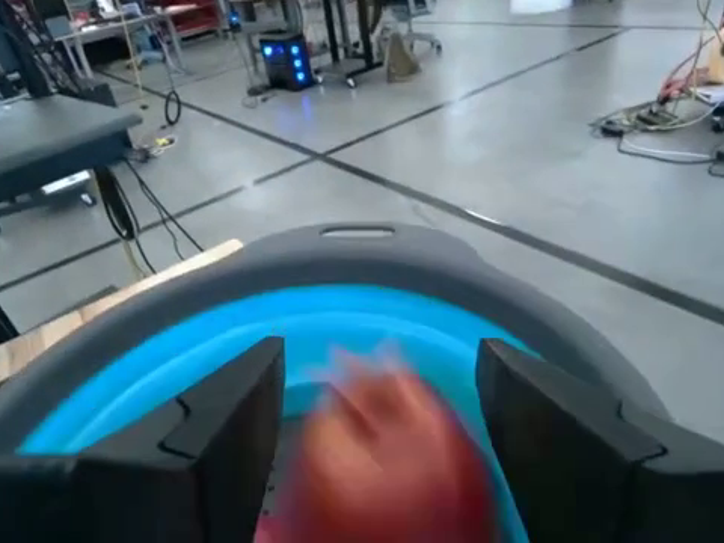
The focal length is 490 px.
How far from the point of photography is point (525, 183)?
241.0cm

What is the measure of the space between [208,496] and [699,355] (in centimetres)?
171.1

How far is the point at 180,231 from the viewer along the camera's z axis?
2490mm

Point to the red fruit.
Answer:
[379,438]

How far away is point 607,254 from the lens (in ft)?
6.175

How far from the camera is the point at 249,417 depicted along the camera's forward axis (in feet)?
0.254

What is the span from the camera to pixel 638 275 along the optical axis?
69.10 inches

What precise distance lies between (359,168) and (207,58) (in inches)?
154.57

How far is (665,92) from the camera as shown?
2979mm

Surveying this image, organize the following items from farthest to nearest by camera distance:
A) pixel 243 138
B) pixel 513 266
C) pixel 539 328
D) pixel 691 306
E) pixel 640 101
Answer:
pixel 243 138, pixel 640 101, pixel 513 266, pixel 691 306, pixel 539 328

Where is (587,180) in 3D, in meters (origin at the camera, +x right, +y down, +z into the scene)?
(1.052, -0.428, 2.355)

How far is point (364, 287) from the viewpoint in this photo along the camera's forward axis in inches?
8.03

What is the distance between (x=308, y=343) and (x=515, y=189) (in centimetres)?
233.6

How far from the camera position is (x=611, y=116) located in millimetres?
2904

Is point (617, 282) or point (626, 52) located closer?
point (617, 282)

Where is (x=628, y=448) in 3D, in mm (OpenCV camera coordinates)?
(33, 22, 62)

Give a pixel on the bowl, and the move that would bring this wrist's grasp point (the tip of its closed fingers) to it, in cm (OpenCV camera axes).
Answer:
(358,248), offset (-0.6, -2.9, 9.3)

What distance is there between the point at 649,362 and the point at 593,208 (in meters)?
0.895

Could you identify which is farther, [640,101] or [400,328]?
[640,101]
